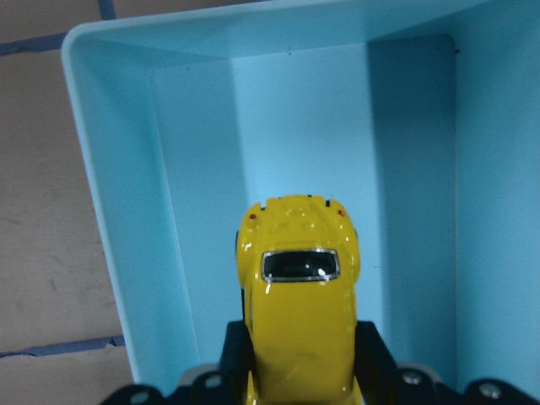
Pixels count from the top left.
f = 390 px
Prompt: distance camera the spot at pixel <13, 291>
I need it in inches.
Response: It's 12.7 inches away.

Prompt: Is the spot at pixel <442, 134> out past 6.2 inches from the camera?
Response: yes

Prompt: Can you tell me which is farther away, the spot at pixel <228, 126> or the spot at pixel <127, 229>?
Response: The spot at pixel <228, 126> is deeper.

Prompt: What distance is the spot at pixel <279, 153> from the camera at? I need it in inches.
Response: Close to 11.5 inches.

